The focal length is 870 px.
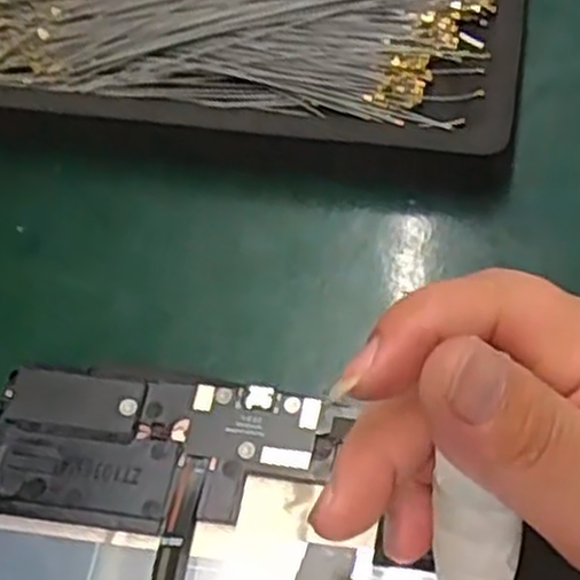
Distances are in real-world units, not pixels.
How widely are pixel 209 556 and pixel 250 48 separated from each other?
18.3cm

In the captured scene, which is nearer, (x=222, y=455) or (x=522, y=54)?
(x=222, y=455)

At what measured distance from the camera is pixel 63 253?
0.315 metres

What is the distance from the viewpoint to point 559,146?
31.0cm

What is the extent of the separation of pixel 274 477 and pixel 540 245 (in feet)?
0.409

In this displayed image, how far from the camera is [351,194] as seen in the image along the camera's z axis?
1.034 feet

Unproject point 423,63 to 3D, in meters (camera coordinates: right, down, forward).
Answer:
(0.049, -0.082, 0.316)

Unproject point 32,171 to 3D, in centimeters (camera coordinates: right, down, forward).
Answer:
(-9.1, -4.2, 33.0)

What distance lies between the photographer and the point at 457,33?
1.064 feet

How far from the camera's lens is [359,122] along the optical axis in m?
0.304

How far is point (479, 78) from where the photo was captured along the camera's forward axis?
1.039 feet

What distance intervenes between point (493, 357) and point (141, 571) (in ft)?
0.419

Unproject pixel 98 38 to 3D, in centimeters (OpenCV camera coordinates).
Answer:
(-6.9, -9.2, 33.8)

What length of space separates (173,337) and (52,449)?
0.059 metres

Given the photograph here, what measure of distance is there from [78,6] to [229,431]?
0.183m

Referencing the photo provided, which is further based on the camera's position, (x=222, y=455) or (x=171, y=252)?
(x=171, y=252)

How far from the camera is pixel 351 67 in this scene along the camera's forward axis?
31.8cm

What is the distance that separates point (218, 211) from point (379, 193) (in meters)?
0.058

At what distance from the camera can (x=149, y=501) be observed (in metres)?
0.240

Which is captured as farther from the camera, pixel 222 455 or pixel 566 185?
pixel 566 185

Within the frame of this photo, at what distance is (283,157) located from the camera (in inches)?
12.19
